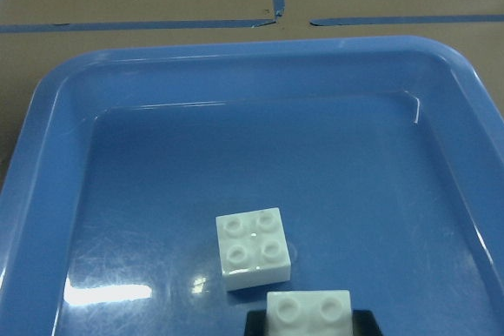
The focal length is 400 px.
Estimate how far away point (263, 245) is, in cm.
19.0
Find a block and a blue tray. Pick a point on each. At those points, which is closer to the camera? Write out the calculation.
Block: pixel (252, 238), depth: about 19.3 cm
Blue tray: pixel (383, 151), depth: about 25.2 cm
Comparison: 19.3 < 25.2
Closer: block
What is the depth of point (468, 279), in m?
0.20
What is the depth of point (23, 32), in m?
0.32
